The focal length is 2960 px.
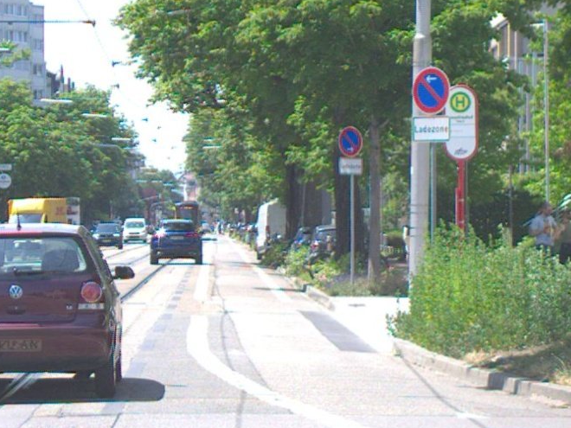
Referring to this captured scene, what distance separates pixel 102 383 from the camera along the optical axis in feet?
80.5

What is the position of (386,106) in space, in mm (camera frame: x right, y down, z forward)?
(2103, -2219, 62137)

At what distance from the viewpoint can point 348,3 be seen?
58244mm

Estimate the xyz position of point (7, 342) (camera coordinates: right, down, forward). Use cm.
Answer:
(-221, 102, 2355)

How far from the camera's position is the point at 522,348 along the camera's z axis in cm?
3153

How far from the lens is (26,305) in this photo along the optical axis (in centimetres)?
2397

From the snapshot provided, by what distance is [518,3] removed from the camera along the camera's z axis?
194 ft

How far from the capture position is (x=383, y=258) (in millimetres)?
69215

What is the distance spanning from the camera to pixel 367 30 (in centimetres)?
5869

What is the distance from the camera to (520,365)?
29955mm

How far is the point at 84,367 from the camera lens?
78.9 feet
